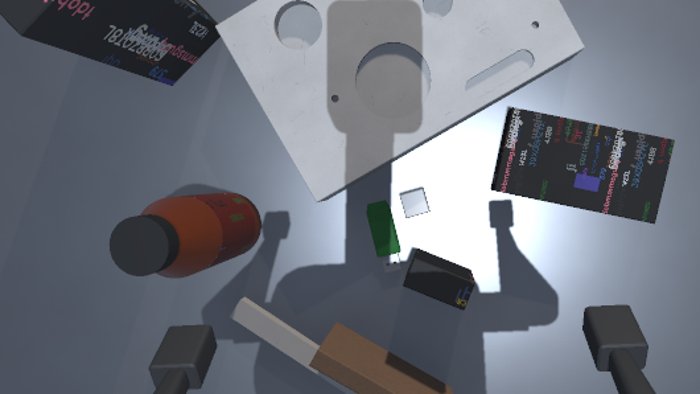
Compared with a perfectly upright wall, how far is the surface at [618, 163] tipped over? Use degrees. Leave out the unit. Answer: 90
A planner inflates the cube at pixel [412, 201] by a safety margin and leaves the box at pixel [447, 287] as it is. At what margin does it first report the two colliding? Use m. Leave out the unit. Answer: 0.02
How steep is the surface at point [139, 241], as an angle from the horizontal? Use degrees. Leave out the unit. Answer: 0
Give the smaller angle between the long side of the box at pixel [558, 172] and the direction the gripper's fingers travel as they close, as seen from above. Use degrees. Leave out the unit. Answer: 15
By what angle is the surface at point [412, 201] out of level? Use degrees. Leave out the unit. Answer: 0
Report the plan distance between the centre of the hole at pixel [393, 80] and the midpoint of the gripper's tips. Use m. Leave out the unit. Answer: 0.10
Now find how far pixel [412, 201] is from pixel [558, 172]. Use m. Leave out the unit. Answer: 0.10
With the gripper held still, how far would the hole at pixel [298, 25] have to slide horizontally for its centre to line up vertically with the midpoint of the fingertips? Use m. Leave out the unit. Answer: 0.15
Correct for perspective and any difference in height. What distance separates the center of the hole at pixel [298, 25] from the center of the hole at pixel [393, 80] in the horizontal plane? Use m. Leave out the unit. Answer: 0.07
